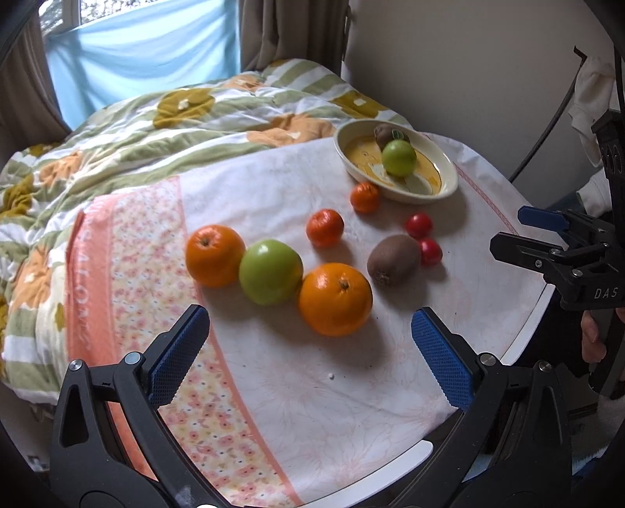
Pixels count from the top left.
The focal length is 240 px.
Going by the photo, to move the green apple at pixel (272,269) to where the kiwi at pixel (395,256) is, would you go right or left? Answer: right
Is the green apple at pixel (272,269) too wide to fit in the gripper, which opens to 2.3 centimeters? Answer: Yep
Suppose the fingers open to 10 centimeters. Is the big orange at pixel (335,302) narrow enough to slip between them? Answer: Yep
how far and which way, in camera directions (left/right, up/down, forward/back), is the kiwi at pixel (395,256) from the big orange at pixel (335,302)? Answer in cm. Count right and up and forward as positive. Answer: [+6.0, +3.0, +4.3]
